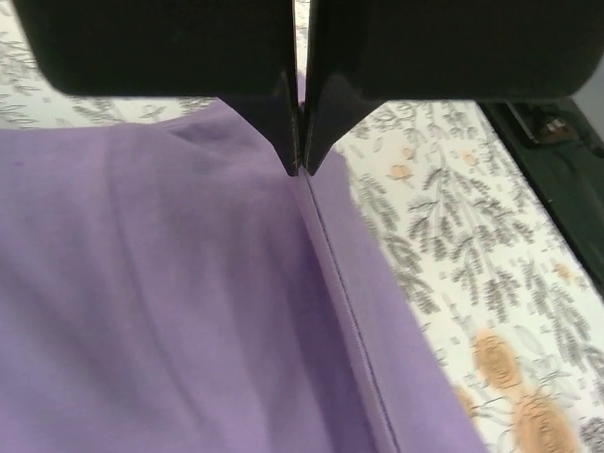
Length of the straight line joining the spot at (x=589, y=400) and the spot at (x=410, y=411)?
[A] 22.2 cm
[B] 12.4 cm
B

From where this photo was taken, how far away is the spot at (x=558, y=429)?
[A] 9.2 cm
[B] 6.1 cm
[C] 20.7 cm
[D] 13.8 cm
C

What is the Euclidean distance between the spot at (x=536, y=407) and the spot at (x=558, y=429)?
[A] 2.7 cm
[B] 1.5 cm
B

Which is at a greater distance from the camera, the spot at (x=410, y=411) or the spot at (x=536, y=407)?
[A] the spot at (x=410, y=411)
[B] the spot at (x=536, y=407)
B

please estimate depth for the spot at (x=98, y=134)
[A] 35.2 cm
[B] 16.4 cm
B

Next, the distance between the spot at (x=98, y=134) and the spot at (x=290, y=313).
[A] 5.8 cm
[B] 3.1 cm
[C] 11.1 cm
C

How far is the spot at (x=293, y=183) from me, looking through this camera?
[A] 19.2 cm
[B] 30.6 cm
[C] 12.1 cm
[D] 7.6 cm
A

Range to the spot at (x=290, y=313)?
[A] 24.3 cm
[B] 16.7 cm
B

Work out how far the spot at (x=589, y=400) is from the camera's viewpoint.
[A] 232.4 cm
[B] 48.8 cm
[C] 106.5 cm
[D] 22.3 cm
D

